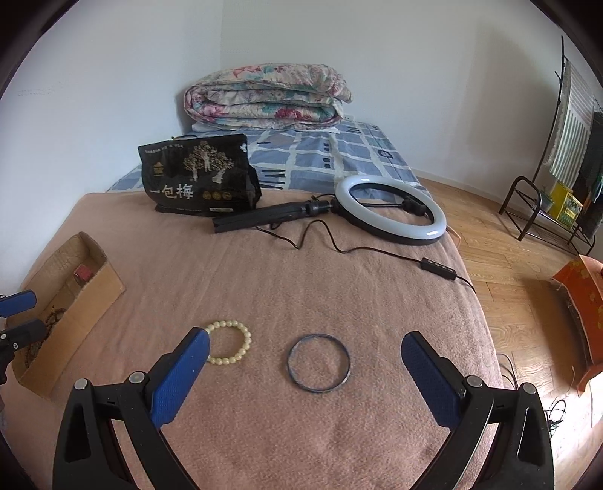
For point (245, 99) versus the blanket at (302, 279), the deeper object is point (245, 99).
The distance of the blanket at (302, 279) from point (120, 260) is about 32.2 centimetres.
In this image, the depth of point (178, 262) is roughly 32.5 centimetres.
